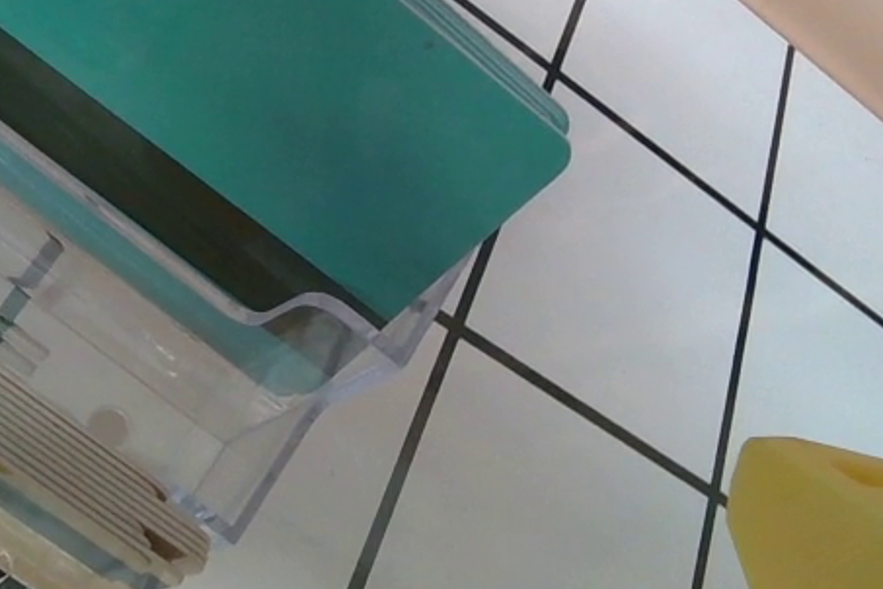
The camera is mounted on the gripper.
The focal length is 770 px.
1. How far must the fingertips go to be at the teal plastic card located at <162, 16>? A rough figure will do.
My estimate: 6 centimeters.
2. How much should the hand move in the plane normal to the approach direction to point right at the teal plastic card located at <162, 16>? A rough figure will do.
It's 2 centimeters left and 5 centimeters up in the gripper's frame.
